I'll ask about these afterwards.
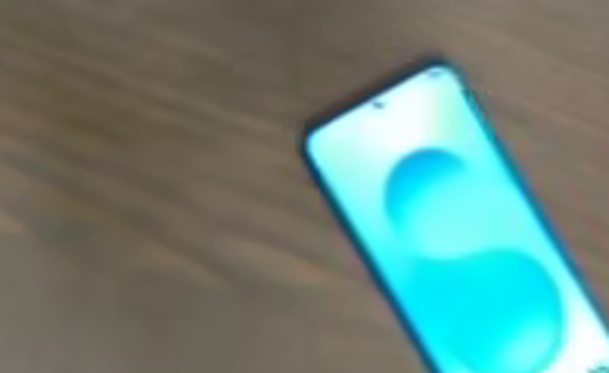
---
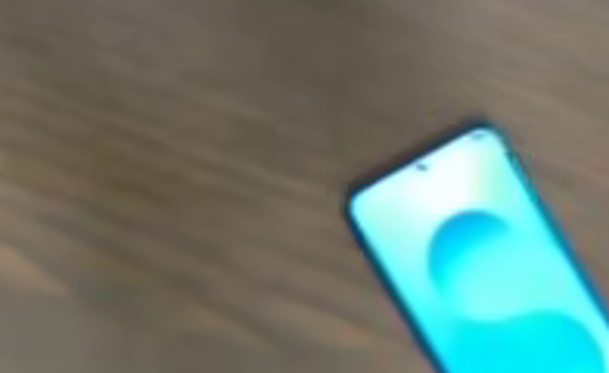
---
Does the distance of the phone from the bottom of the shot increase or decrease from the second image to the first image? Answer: increase
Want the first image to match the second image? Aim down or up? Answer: up
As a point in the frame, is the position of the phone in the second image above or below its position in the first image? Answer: below
